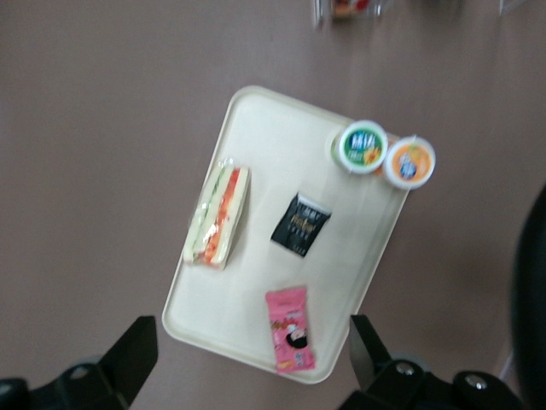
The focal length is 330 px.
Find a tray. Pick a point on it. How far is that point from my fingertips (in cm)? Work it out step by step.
Where the fingertips would meet: at (256, 318), depth ≈ 15.5 cm
Tray: at (256, 128), depth ≈ 44.6 cm
Forward = object depth - fingertip depth = 44.6 - 15.5 = 29.1 cm
Right of the fingertips ≈ -1.8 cm
Down from the fingertips ≈ -15.7 cm
Straight-line distance = √(forward² + right² + down²) = √(29.1² + (-1.8)² + (-15.7)²) = 33.1 cm
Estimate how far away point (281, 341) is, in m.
0.46
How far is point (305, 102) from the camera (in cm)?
44.0
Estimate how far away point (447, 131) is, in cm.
44.0
